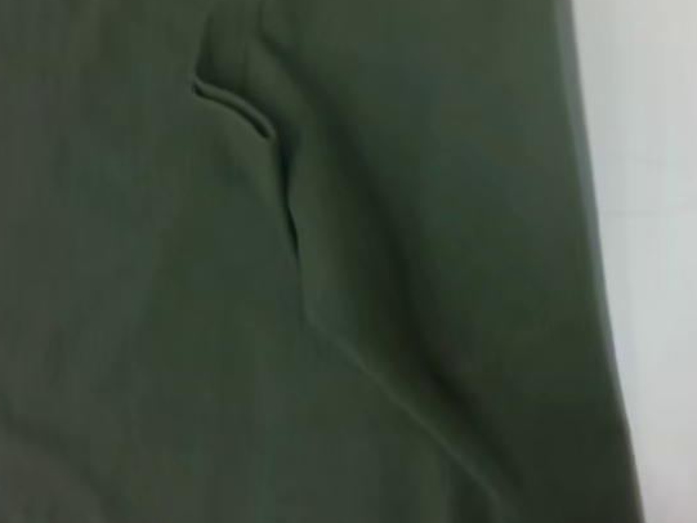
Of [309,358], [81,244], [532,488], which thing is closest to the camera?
[532,488]

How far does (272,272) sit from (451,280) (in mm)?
62

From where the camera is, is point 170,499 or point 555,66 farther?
point 170,499

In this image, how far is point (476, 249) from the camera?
219mm

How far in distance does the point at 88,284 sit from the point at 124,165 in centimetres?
4.5

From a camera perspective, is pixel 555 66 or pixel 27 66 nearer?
pixel 555 66

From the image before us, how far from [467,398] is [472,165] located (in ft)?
0.216

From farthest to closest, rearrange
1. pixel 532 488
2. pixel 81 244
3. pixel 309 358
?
pixel 81 244 > pixel 309 358 > pixel 532 488

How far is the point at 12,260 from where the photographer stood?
0.309 metres

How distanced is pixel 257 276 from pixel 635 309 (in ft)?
0.384

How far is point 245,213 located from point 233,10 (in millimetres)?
72

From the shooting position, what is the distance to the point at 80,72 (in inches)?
12.08

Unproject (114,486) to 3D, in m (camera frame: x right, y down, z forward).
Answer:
(-0.079, 0.076, 0.268)

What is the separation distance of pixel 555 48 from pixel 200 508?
6.94 inches

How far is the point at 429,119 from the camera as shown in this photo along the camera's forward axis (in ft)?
0.757

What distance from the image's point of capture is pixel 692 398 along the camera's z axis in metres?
0.190

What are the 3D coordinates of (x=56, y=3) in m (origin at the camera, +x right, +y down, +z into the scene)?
(-0.117, -0.104, 0.320)

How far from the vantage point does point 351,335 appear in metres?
0.224

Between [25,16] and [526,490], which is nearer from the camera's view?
[526,490]

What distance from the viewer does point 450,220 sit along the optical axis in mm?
224

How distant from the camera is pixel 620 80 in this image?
21.0 centimetres

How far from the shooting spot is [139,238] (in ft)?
0.921

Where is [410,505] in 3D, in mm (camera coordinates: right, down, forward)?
(17, 68, 217)
